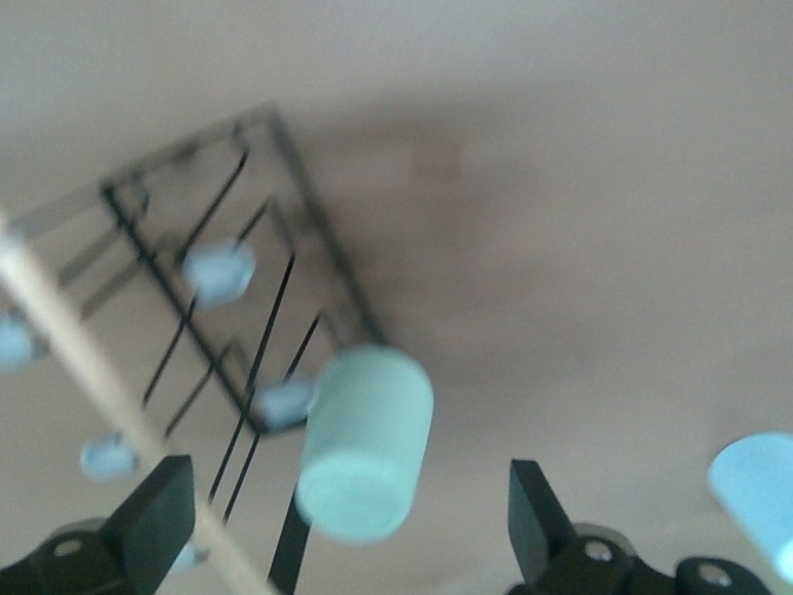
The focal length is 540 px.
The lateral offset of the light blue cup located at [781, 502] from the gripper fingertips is 28.2 centimeters to the right.
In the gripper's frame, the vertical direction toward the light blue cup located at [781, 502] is down.
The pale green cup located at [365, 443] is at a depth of 26.2 centimeters.
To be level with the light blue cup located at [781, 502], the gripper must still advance 18.9 centimeters.
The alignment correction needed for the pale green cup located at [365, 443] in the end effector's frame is 0.1 centimeters to the left and 3.3 centimeters down.
